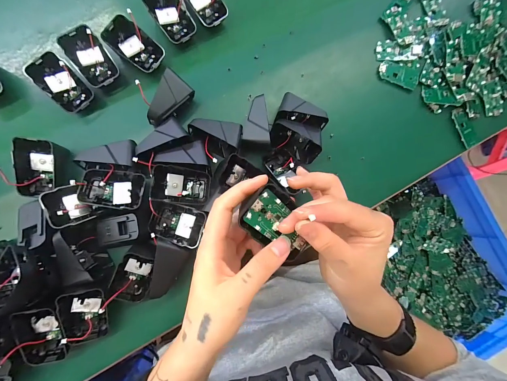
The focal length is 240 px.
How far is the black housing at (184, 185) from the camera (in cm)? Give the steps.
Edges: (152, 181), (208, 190)
Real size ~ 7.2 cm
Size in the image = sqrt((208 - 152)**2 + (190 - 181)**2) = 57 px
Distance from the camera = focal length * real size / size in the image = 240 * 7.2 / 57 = 30.3 cm
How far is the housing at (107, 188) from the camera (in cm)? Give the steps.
Edges: (79, 190), (142, 196)
Real size ~ 7.7 cm
Size in the image = sqrt((142 - 79)**2 + (196 - 190)**2) = 63 px
Distance from the camera = focal length * real size / size in the image = 240 * 7.7 / 63 = 29.3 cm
